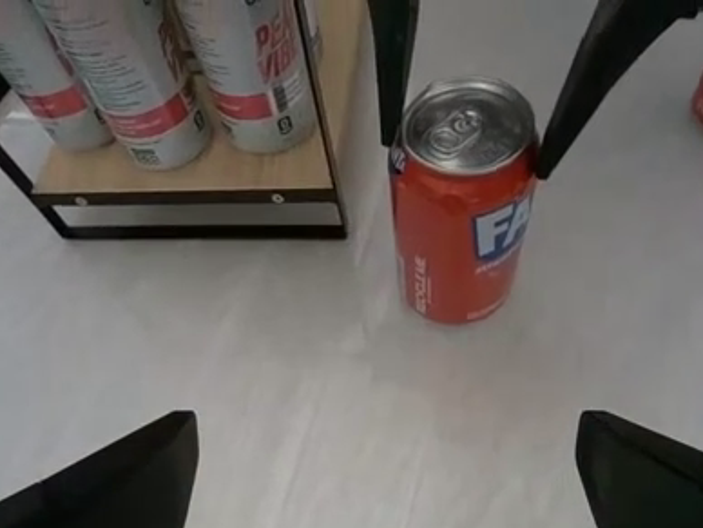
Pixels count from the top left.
The left/right displacement of the can located at 461,160 relative to the tool tip is 41 mm to the right.
To line the gripper up with the light wooden board located at 95,175, it needs to move 155 mm to the left.
